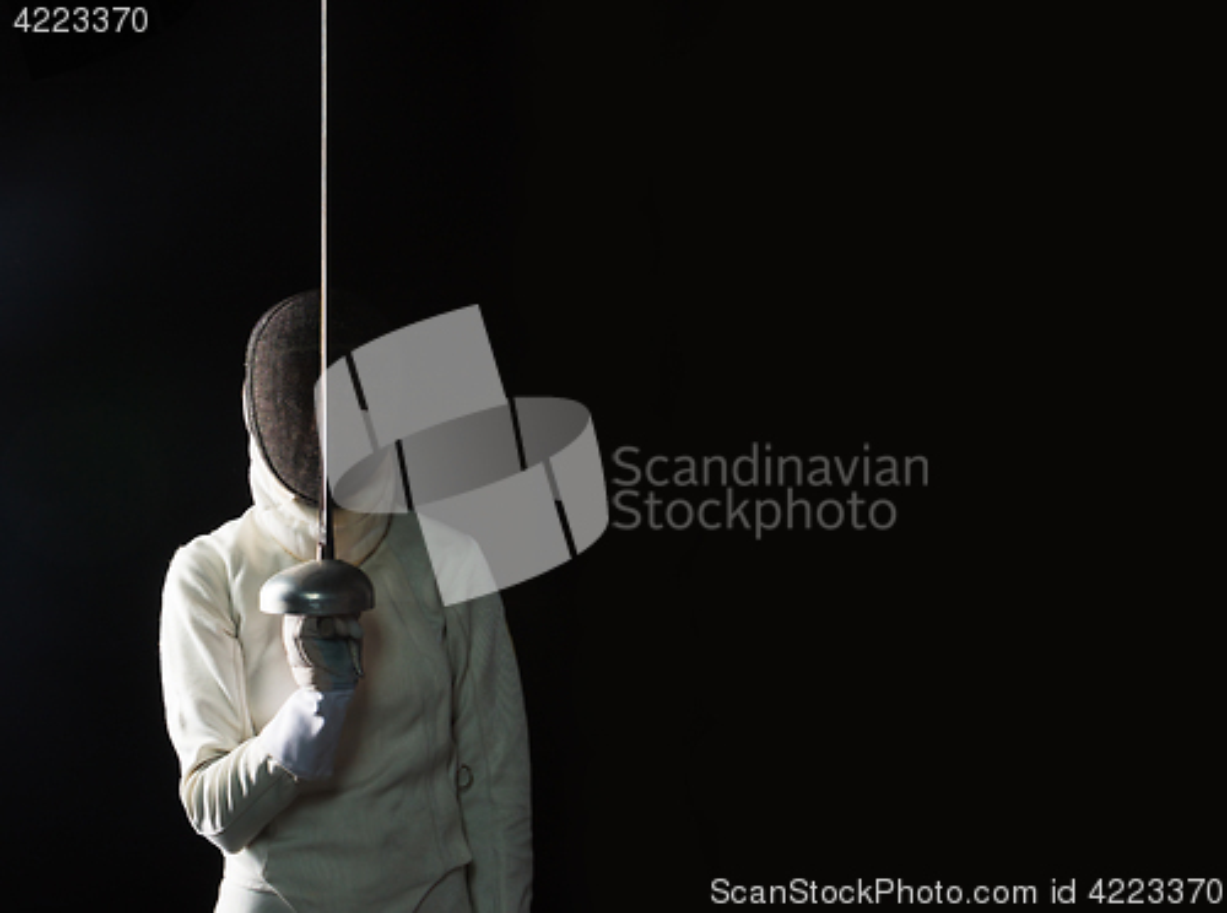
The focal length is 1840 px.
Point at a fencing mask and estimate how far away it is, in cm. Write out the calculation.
Position in the image: (298, 381)
Edges: (273, 474), (317, 290)
Size in pixels = sqrt((317 - 273)**2 + (474 - 290)**2) = 189 px
Real size ~ 24.0 cm
Distance = focal length * real size / size in pixels = 1840 * 24.0 / 189 = 233.7 cm
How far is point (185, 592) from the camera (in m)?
2.283
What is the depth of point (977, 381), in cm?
297.1
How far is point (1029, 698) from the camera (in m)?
2.973
